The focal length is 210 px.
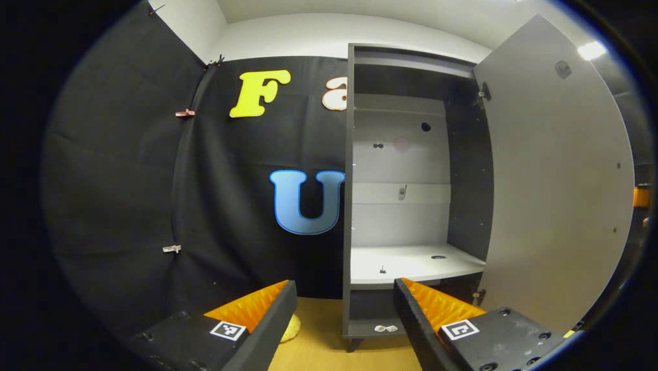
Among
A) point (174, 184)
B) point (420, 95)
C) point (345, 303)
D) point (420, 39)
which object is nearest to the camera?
point (345, 303)

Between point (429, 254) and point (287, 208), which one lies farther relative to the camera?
point (287, 208)

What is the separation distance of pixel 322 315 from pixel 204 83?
140.9cm

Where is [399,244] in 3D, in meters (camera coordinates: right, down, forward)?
(0.241, 0.230, 0.653)

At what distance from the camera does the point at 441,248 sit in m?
0.574

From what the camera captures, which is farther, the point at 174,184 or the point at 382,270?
the point at 174,184

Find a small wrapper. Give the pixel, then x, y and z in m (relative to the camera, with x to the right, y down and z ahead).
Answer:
(382, 328), at (0.137, 0.444, 0.416)

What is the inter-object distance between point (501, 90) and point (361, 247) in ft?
2.180

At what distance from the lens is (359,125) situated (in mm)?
690

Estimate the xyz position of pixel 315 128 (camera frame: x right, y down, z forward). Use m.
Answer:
(-0.062, -0.282, 0.873)

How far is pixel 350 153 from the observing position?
0.383 meters

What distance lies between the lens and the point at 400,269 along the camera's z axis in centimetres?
43.5

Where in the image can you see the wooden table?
(345,369)

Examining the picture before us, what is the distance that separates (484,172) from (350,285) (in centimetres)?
46.0

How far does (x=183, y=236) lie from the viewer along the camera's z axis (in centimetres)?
78.1

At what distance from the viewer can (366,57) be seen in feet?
1.416

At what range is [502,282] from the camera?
27.9 cm

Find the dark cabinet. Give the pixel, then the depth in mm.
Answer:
[406,208], 651 mm

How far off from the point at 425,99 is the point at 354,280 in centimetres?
74.0

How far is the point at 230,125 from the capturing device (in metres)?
0.859
